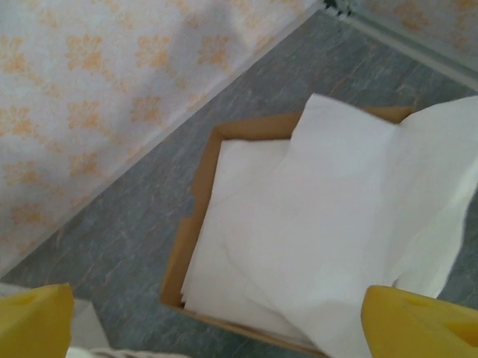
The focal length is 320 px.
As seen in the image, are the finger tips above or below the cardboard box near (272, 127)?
below

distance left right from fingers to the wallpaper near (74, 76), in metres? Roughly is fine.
0.20 m to the left

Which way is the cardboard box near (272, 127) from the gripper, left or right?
right

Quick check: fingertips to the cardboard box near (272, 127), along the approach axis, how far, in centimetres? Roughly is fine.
28 cm

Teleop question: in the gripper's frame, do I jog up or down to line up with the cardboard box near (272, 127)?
down

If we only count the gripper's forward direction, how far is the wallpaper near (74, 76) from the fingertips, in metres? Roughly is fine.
0.40 m

